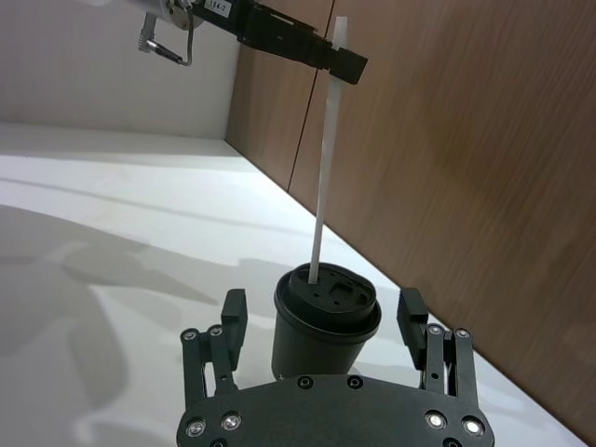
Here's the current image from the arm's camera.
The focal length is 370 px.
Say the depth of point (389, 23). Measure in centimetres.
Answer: around 52.4 cm
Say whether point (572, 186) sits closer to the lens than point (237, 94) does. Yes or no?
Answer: yes
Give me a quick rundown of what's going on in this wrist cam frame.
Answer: A dark lidded cup stands on a white surface between the open fingers of the gripper in the foreground. A second gripper, reaching in from the top, holds a pale straw whose lower end is at the cup's lid. A wood-grain panel runs along the right side.
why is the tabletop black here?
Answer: It isn't, the tabletop is white.
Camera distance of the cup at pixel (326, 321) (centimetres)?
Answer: around 27.1 cm
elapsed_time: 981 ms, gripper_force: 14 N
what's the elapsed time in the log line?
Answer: 981 ms
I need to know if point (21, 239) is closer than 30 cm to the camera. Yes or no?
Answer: no
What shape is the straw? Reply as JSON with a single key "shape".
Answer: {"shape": "long thin straight tube"}
